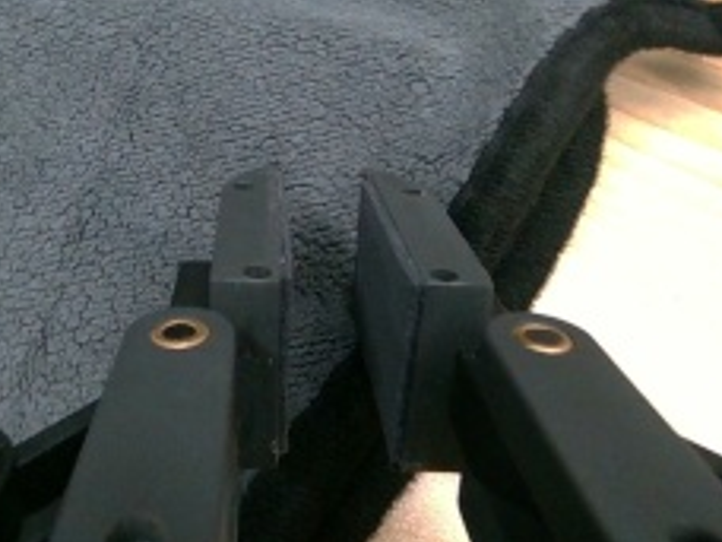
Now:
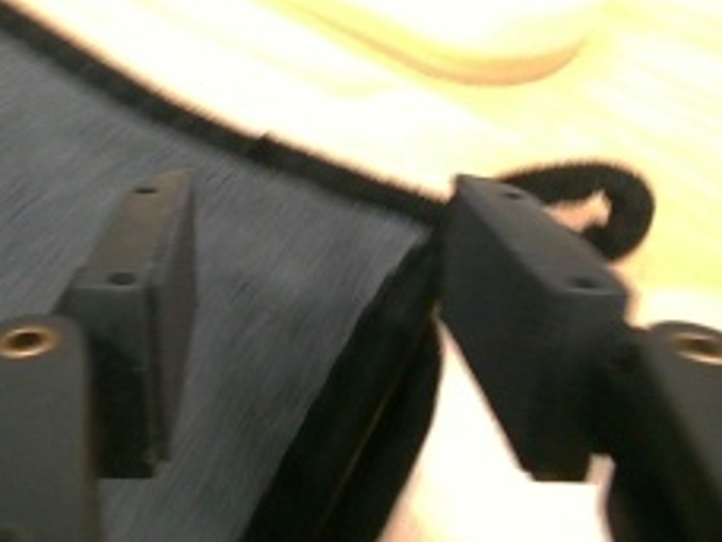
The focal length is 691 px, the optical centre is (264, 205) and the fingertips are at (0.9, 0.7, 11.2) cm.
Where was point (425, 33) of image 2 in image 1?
out of view
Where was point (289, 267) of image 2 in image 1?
[449, 44]
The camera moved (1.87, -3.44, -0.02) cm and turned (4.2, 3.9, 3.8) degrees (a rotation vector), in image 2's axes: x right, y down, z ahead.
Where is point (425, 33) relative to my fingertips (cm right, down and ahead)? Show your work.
Same point in image 1: out of view, so can't triangulate
Depth ≈ 17.3 cm
Right of the camera = (x - centre x) × depth / focal length = (425 - 264) × 17.3 / 691 = 4.0 cm
Down from the camera = (y - centre y) × depth / focal length = (33 - 205) × 17.3 / 691 = -4.3 cm
Offset = (right, down, depth) - fingertips = (4.0, -4.3, 17.3) - (0.9, 0.7, 11.2) = (3.1, -5.0, 6.1) cm
Between the fingers? no
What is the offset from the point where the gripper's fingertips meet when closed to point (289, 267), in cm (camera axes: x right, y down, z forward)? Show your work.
Same point in image 1: (449, 44)
Lens distortion: small
Corrected for the turn = (449, 44) rotated by (-4.2, -3.9, -3.8) degrees = (388, 89)
Parallax in y = 89 - 267 = -178 px
Pixels from centre = 89 - 205 = -116 px
Depth = (focal length × move down - pixels from centre × move ahead) / parallax = (691 × (-3.44) - (-116) × (-0.02)) / (-178) = (-2377.04 - 2.32) / (-178) = -2379.36 / (-178) = 13.4 cm
Right of the camera = (x - centre x) × depth / focal length = (289 - 264) × 13.4 / 691 = 0.5 cm
Down from the camera = (y - centre y) × depth / focal length = (267 - 205) × 13.4 / 691 = 1.2 cm
Offset = (right, down, depth) - fingertips = (0.5, 1.2, 13.4) - (0.9, 0.7, 11.2) = (-0.4, 0.5, 2.2) cm
Between the fingers? no
